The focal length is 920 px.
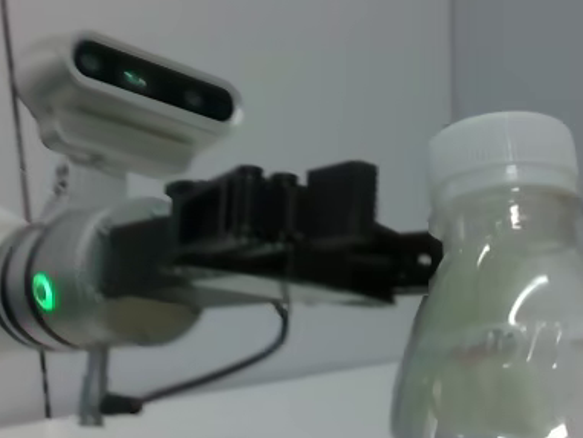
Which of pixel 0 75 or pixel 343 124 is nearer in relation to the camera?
pixel 0 75

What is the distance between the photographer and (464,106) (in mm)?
862

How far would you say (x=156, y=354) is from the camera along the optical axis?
2.758 ft

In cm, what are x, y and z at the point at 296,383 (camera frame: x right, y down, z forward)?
(0.4, 15.3, 86.0)

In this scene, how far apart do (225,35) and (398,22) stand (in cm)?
16.5

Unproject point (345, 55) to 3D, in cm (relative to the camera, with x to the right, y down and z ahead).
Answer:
(4.9, -14.8, 84.2)

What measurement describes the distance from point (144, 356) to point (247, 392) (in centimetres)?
9.8

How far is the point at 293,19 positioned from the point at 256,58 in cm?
4.9

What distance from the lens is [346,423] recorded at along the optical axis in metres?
0.762

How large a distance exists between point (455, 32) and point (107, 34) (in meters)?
0.319

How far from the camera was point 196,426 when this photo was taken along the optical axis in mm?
770

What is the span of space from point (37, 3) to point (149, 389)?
347 mm

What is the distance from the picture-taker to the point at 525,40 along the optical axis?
761 mm

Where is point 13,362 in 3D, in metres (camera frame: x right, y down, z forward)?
(-0.237, 0.122, 0.799)

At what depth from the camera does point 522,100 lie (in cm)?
77.2

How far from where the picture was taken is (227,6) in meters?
0.801

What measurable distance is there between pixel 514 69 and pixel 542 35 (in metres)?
0.046

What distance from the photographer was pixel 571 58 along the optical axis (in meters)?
0.708

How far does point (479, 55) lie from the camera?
82.9cm

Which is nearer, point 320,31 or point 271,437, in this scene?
point 271,437
